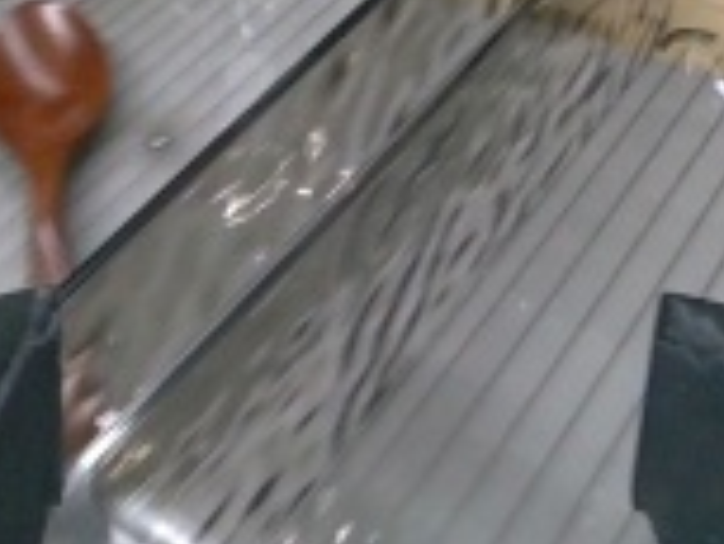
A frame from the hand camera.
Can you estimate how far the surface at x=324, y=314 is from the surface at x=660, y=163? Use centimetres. 13.8cm
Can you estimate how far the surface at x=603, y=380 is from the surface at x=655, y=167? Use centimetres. 7.5cm
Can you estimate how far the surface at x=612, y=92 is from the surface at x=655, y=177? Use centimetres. 3.1cm
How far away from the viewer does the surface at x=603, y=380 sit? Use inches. 9.6in
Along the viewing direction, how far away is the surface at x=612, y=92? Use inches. 11.9in
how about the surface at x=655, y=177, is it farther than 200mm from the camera Yes
